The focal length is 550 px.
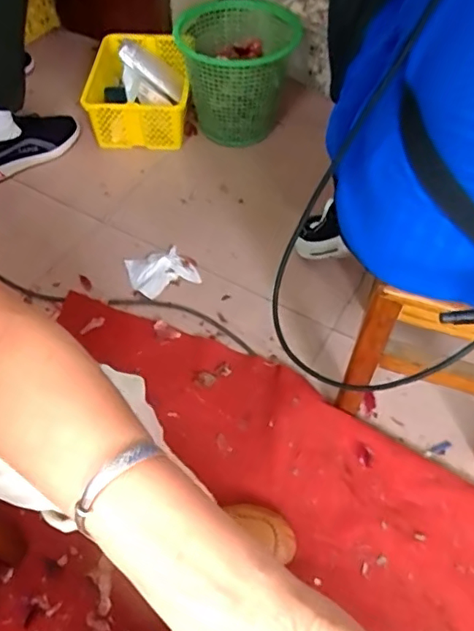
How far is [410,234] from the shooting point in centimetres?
52.1

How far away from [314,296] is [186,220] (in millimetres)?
304

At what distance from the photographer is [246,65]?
3.412 ft

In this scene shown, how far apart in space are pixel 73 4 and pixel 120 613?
142.2 cm

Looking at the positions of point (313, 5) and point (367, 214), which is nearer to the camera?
point (367, 214)

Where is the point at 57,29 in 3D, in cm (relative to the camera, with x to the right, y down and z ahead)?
(-49.4, -78.5, 150.6)

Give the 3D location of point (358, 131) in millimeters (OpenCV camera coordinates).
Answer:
(107, -163, 495)

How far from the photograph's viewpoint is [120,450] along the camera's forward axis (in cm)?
28.4

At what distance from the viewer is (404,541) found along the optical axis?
29.31 inches

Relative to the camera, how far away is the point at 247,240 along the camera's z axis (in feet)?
3.422

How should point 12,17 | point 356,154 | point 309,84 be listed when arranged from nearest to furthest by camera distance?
point 356,154 < point 12,17 < point 309,84

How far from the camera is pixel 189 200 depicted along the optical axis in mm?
1111

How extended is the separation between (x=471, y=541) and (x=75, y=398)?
643 mm

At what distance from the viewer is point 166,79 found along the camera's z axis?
1.255 metres

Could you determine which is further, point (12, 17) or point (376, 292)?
point (12, 17)

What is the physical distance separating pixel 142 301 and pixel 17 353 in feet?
2.215

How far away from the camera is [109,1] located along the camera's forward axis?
1379mm

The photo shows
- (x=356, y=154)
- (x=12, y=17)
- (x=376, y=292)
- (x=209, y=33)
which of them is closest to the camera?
(x=356, y=154)

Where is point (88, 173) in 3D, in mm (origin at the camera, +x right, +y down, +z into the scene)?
(-311, -296, 1143)

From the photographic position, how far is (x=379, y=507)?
76.3 centimetres

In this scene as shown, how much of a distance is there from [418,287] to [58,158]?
872 mm

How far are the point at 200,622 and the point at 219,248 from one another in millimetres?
823

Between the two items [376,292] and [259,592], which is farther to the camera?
[376,292]
